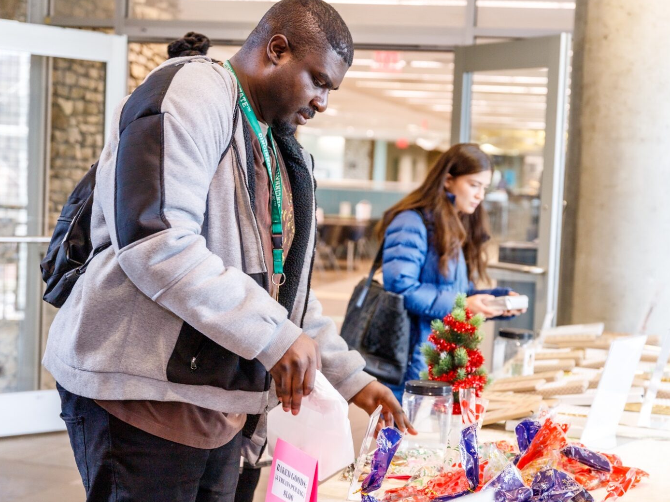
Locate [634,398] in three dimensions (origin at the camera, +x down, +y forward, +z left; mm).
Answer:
(393, 2185, -797)

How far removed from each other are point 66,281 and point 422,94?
14149 mm

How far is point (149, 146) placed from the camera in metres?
1.05

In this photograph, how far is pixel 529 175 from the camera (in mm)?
4797

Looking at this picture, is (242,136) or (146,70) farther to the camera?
(146,70)

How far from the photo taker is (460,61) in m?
4.84

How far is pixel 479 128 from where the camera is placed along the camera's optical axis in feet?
16.7

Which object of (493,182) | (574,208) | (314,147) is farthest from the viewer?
(314,147)

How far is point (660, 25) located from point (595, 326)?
162 centimetres

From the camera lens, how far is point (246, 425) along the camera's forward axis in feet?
4.51

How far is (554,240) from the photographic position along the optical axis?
176 inches

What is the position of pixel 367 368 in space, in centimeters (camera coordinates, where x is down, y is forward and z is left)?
(39, 273, -11)

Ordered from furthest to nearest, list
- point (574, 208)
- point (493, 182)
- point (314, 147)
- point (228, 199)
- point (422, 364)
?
point (314, 147) > point (493, 182) > point (574, 208) > point (422, 364) > point (228, 199)

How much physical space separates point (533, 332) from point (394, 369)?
106cm

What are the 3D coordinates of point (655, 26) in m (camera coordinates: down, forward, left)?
(-1.09, 3.97, -1.55)

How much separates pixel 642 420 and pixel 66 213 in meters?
1.49

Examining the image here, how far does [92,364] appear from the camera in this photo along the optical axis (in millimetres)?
1116

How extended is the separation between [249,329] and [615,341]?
1001 millimetres

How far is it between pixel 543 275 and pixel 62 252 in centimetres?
365

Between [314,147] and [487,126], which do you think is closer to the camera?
[487,126]

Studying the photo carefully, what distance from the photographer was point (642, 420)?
6.78 ft

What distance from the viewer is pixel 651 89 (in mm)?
4001

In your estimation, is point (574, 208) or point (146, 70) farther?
point (146, 70)
